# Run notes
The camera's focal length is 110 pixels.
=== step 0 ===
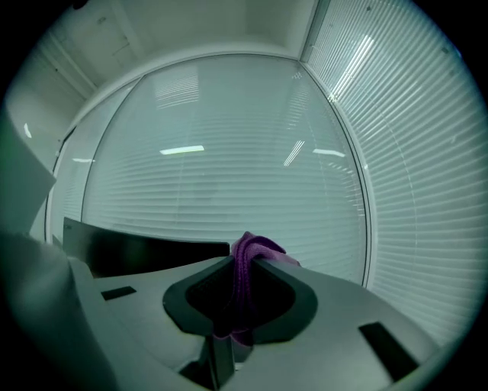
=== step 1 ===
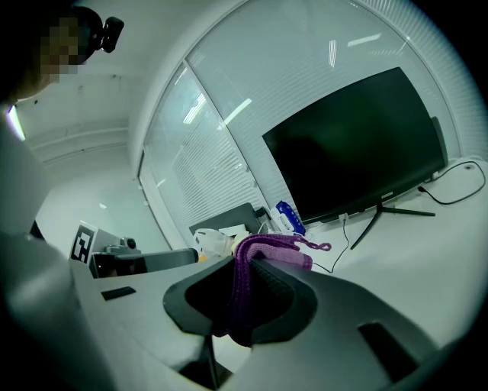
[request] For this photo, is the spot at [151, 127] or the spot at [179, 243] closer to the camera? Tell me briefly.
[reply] The spot at [151, 127].
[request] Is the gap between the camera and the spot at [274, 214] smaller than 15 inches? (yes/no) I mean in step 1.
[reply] no
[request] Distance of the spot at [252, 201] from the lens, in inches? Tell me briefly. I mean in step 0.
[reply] Estimated at 12.1 inches.
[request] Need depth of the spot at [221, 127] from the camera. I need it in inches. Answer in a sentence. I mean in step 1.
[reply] It's 24.2 inches away.
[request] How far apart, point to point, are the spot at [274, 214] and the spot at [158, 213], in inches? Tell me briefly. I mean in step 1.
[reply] roughly 75.2 inches
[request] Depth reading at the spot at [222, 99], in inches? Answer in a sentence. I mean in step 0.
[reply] The depth is 15.6 inches.
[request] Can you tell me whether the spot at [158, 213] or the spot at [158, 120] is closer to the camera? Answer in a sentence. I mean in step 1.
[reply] I'd say the spot at [158, 120].
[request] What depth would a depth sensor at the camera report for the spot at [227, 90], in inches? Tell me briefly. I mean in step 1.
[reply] Close to 21.2 inches.
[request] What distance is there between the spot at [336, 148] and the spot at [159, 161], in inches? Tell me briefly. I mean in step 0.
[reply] Around 25.1 inches, point to point.
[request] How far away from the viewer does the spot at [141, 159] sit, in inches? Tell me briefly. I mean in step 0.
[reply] About 13.2 inches from the camera.
